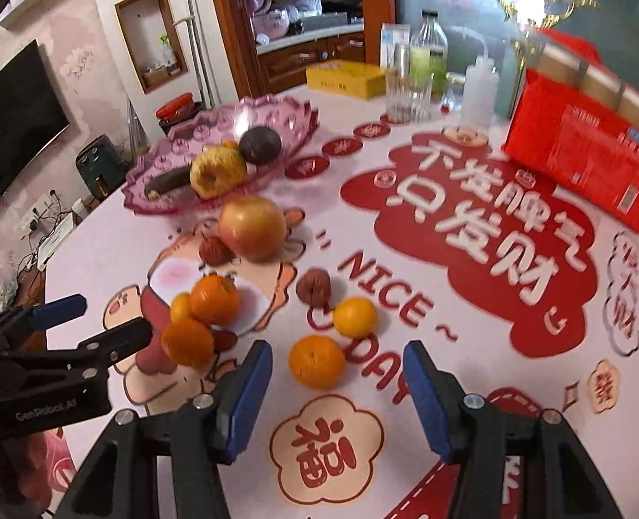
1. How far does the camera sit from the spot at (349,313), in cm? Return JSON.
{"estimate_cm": 20.8}
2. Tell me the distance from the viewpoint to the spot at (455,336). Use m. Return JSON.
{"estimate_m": 0.208}
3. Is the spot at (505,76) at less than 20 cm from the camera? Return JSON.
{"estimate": false}
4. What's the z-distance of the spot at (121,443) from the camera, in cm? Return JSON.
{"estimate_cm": 5.4}
